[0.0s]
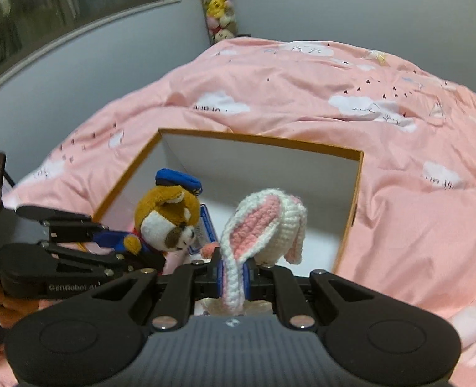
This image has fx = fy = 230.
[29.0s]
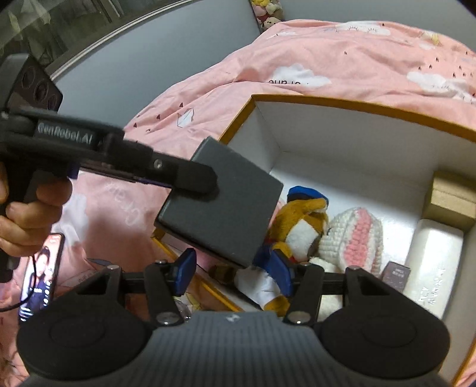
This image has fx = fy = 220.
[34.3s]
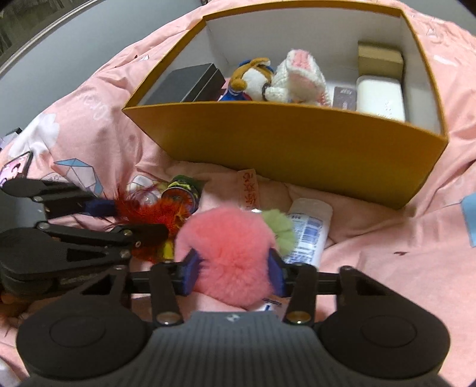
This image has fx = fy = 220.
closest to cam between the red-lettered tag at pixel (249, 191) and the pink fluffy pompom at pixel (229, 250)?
The pink fluffy pompom
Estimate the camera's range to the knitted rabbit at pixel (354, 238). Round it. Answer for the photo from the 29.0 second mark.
Around 0.15 metres
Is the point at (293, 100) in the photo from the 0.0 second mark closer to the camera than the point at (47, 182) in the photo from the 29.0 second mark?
No
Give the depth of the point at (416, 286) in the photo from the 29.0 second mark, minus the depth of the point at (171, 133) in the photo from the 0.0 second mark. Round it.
-0.19 metres
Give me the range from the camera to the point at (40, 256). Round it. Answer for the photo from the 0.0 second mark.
Around 0.11 metres
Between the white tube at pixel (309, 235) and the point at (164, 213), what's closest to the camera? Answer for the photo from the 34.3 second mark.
The white tube at pixel (309, 235)
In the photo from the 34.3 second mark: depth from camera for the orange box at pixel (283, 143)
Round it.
Around 0.17 metres
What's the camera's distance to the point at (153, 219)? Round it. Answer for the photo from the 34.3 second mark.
Around 0.20 metres
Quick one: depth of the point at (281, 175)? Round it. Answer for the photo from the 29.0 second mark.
Around 0.33 metres
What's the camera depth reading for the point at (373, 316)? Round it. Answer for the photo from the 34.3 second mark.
Around 0.05 metres
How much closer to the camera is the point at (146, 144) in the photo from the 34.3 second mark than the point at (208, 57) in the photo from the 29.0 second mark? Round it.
1.18 metres
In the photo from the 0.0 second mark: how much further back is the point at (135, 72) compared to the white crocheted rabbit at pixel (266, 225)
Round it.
Around 1.30 metres
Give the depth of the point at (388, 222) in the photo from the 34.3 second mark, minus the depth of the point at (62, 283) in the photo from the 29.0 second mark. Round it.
-0.06 metres
